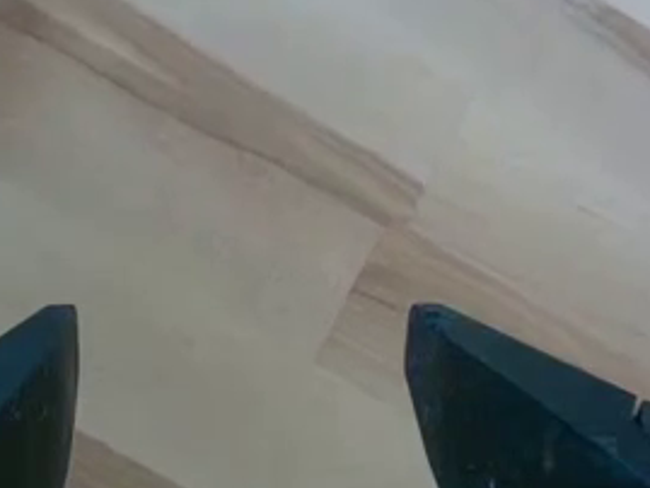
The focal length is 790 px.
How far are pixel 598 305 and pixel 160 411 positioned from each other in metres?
0.125

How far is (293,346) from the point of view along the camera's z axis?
8.24 inches

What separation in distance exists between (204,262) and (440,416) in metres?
0.114

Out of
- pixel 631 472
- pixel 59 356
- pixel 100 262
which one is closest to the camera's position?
pixel 631 472

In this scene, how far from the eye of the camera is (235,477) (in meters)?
0.203

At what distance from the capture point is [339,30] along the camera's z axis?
0.713 ft

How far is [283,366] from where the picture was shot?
0.208 meters

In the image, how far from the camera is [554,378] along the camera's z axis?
8.6 centimetres

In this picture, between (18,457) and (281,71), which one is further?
(281,71)

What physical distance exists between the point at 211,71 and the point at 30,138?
5.1 cm

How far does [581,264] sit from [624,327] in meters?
0.022

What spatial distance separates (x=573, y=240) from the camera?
235mm

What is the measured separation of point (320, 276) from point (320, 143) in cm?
3.6

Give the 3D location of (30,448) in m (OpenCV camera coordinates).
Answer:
(-0.031, 0.021, 0.079)

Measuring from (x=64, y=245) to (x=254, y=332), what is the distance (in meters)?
0.054

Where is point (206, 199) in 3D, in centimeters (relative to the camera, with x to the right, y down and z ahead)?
(-3.1, -1.2, 20.4)

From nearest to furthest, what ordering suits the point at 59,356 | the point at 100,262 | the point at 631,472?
the point at 631,472
the point at 59,356
the point at 100,262

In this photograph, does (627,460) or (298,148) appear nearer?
(627,460)

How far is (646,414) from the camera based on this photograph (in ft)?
0.259

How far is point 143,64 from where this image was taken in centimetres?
20.1

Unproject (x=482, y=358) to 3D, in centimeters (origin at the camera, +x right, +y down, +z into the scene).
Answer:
(1.6, 1.2, 9.0)

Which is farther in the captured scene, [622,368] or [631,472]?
[622,368]

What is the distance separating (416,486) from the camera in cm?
21.8
